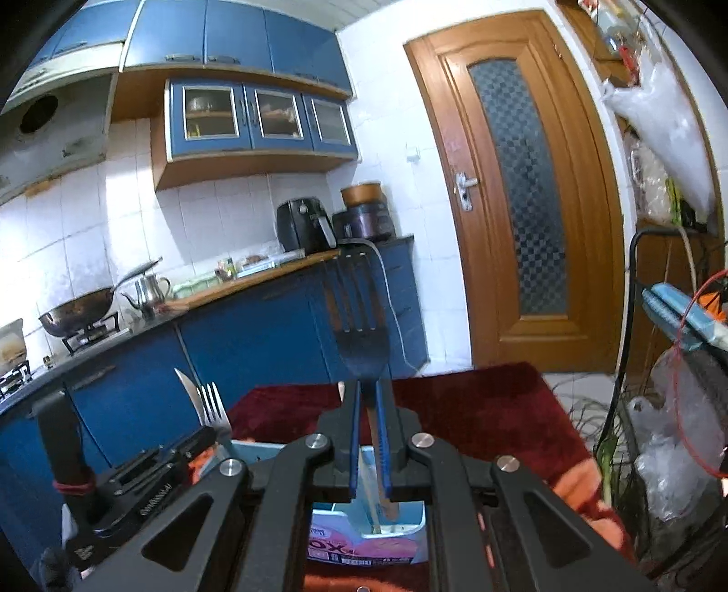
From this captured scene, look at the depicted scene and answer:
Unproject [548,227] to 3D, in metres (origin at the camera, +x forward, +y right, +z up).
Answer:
(1.013, 0.826, 0.402)

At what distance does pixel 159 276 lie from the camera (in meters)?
0.956

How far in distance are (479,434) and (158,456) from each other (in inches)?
13.85

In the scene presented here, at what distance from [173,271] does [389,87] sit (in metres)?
1.482

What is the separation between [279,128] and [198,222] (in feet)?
1.902

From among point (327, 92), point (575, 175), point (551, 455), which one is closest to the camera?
point (551, 455)

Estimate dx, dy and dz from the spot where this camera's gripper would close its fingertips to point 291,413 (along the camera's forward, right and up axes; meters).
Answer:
(0.315, -0.126, -0.128)

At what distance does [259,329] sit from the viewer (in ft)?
2.716

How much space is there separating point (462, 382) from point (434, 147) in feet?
4.177

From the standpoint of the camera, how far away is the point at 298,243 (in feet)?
3.877

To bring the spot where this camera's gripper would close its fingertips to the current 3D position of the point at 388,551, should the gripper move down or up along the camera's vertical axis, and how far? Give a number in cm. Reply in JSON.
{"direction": "down", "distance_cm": 14.8}

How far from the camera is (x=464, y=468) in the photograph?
66 mm

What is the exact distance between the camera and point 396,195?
1.457 metres

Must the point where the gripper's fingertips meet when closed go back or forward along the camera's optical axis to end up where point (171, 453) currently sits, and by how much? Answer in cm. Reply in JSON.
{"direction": "forward", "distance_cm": 3.1}

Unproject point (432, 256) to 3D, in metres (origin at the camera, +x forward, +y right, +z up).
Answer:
(1.477, 0.370, 0.329)

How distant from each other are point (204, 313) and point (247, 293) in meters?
0.154

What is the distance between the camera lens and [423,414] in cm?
37.8

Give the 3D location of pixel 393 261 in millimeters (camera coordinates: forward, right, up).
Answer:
(1401, 145, 278)

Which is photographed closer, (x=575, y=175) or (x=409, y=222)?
(x=575, y=175)

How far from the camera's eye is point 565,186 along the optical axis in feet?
2.944

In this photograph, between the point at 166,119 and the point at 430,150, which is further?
the point at 430,150

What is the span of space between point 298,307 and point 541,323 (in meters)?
1.119

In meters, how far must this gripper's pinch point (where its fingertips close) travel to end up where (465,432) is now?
0.255

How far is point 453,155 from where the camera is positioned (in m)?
1.102

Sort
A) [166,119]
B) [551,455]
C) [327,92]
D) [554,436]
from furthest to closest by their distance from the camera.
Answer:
[327,92] → [166,119] → [554,436] → [551,455]

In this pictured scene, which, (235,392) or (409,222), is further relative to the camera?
(409,222)

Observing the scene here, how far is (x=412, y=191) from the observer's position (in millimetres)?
1397
